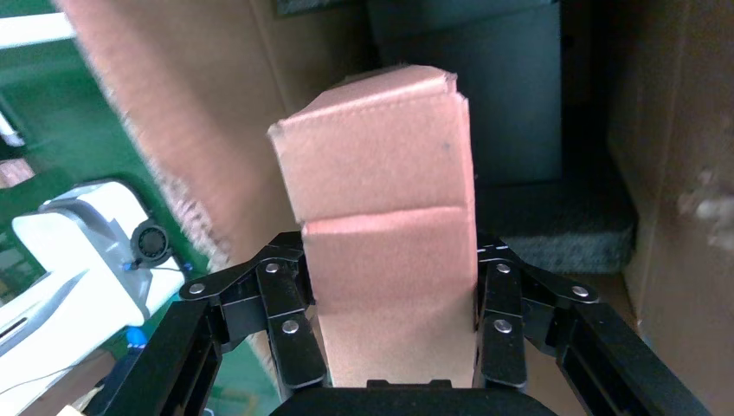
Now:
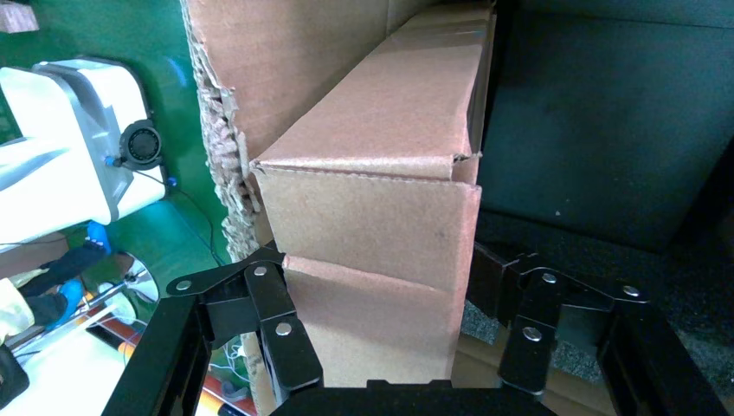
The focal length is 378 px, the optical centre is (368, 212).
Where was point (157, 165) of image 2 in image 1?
[169, 256]
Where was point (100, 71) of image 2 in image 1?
[96, 192]
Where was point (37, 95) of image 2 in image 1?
[49, 231]
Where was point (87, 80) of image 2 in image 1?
[87, 203]
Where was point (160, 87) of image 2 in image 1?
[150, 187]
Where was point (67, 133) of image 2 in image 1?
[83, 255]
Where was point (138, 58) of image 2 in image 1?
[123, 169]
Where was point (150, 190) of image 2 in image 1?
[170, 280]
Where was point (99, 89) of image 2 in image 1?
[99, 208]
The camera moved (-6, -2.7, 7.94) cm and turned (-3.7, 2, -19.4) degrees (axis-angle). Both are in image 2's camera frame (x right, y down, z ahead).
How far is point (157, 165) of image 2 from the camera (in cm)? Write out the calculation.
Match in image 1: (169, 256)
Lens distortion: small
Corrected for the turn = (169, 256) rotated by (3.7, -2, 19.4) degrees = (153, 160)
Disparity in y = 160 − 165 = -5 px, too small to triangulate
Estimated depth ≈ 155.8 cm
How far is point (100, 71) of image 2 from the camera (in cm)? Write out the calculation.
Match in image 1: (96, 192)
Lens distortion: small
Corrected for the turn = (96, 192) rotated by (3.7, -2, 19.4) degrees = (99, 72)
Disparity in x = 99 − 100 = -1 px, too small to triangulate
Estimated depth ≈ 135.4 cm
